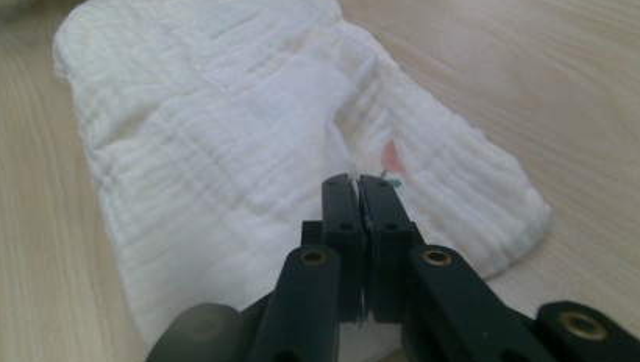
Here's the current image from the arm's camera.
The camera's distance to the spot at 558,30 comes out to 15 centimeters.
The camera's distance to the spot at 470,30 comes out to 16 centimeters.
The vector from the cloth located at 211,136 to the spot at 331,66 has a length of 7 centimeters.
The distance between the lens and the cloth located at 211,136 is 15 centimeters.
